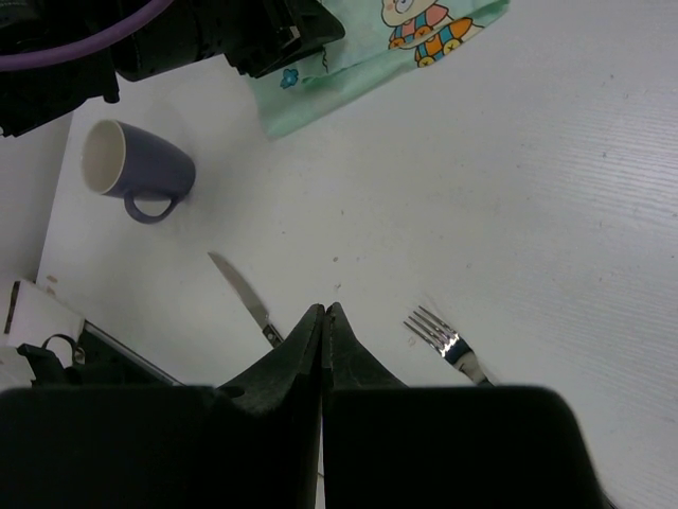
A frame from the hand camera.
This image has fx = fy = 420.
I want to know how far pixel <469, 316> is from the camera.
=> 349 mm.
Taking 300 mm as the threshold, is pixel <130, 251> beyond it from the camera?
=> Yes.
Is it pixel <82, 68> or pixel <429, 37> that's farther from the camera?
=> Pixel <429, 37>.
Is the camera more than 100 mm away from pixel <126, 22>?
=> Yes.
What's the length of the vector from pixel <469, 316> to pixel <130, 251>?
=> 455 mm.
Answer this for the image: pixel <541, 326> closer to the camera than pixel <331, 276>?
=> Yes.
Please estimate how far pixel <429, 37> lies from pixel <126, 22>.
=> 251 mm.
